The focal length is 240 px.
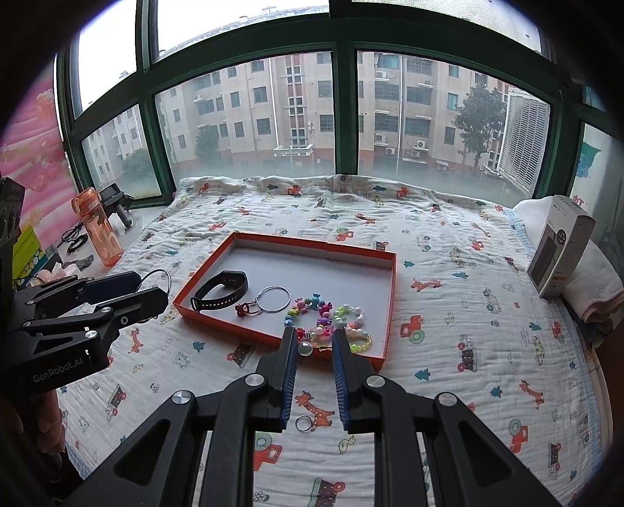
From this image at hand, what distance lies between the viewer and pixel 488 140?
0.434 metres

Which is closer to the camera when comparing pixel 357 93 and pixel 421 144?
pixel 357 93

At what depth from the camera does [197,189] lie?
24.97 inches

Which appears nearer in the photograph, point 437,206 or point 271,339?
point 271,339

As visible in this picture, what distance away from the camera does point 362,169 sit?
57.7 centimetres

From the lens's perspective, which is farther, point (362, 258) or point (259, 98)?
point (259, 98)

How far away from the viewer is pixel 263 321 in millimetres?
317

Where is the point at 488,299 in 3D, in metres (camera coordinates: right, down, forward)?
(0.287, 0.048, 0.314)

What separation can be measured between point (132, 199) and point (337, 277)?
2.848ft

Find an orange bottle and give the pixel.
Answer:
[97, 230]

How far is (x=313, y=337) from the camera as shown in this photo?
28.1 centimetres

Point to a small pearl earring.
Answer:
(304, 348)

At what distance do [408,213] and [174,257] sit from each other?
1.723 ft

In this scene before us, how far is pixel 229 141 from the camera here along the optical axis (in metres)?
0.589

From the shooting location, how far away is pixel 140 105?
1.574 ft

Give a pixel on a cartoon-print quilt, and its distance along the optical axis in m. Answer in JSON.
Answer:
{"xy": [448, 339], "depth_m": 0.272}

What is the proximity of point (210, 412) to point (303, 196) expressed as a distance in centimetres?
57.5

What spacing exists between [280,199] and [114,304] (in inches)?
20.51

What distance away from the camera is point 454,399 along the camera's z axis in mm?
62

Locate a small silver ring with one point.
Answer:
(303,422)

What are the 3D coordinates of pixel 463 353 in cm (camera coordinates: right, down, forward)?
(19.4, 10.8, 25.2)

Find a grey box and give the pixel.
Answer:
(560, 245)
